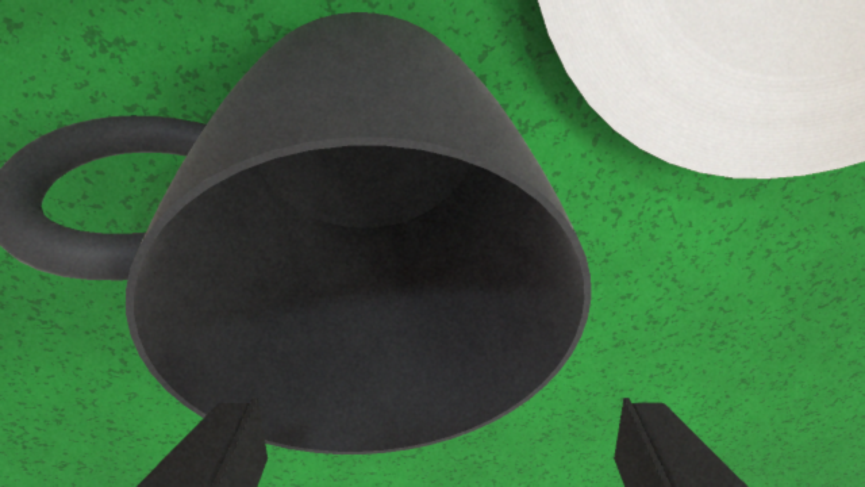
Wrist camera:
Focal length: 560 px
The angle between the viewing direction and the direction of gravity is 40°.
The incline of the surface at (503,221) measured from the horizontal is 83°.
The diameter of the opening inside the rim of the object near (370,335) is 9 centimetres.
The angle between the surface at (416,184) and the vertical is 90°.
